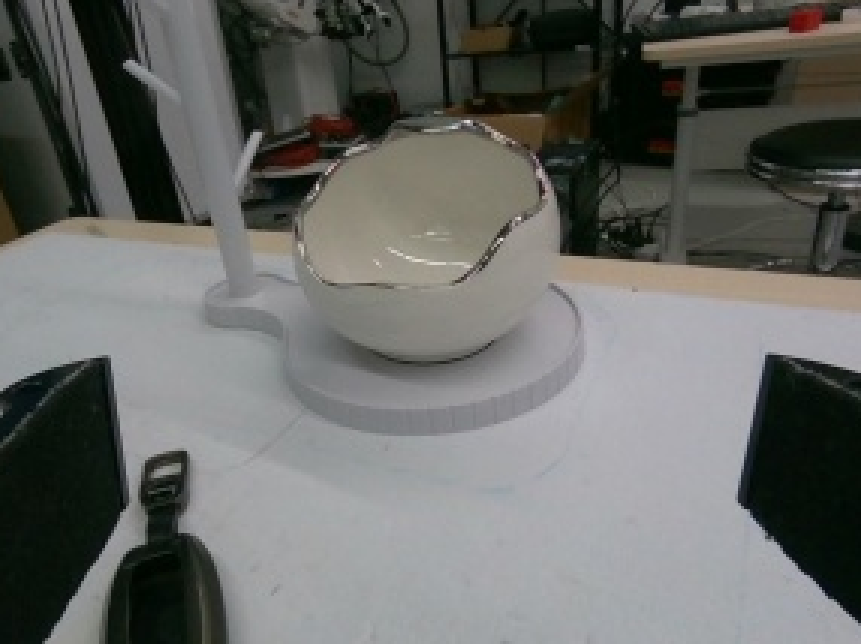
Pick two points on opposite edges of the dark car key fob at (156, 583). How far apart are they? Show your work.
Actual size ~ 3.8 cm
Edge pixels: (112, 583), (218, 583)
Apparent size = 218 - 112 = 106 px
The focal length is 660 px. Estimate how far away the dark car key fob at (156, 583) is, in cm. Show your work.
Depth = focal length * actual size / apparent size = 660 * 3.8 / 106 = 23.7 cm
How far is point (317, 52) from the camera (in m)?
3.069
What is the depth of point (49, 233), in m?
0.727
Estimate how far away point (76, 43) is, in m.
1.558
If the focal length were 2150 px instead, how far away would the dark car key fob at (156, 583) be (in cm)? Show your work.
Depth = focal length * actual size / apparent size = 2150 * 3.8 / 106 = 77.1 cm
